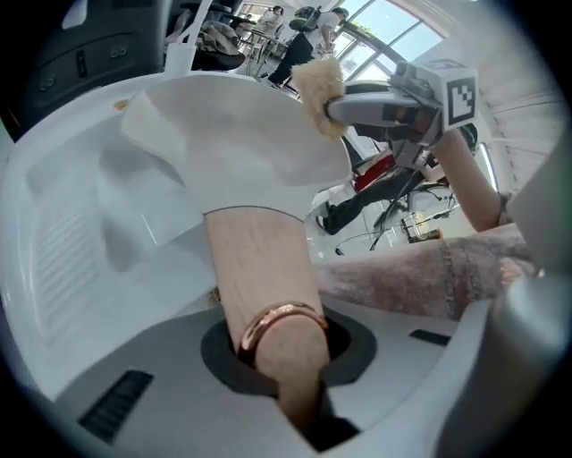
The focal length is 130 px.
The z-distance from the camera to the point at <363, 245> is 73.6 in.
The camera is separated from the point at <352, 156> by 29.6 in.
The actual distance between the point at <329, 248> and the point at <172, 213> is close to 56.8 in.
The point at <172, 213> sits 10.4 in from the camera.
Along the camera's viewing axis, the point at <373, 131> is 5.7 in out.
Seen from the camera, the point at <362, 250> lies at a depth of 71.4 in.
